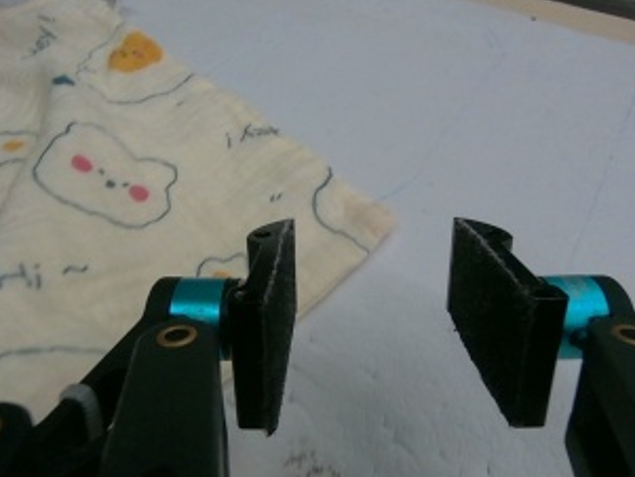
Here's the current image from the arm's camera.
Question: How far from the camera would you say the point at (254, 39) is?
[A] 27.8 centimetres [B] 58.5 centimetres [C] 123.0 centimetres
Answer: A

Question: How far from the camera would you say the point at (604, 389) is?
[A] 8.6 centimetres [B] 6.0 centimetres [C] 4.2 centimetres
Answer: B

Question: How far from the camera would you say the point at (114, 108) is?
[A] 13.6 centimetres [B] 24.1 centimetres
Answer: B

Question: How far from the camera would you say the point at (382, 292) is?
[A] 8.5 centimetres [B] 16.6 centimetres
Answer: B

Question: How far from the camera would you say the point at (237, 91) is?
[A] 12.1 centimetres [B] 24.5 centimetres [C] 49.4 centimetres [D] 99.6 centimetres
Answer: B

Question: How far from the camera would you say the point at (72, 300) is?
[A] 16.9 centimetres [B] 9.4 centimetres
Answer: A

